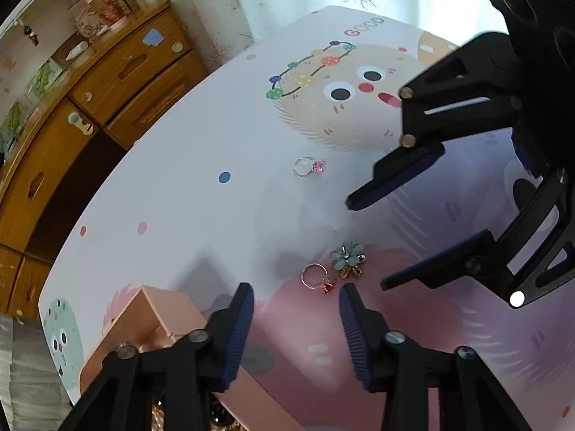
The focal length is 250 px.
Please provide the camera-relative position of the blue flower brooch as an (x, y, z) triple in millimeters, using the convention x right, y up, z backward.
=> 33, -18, -150
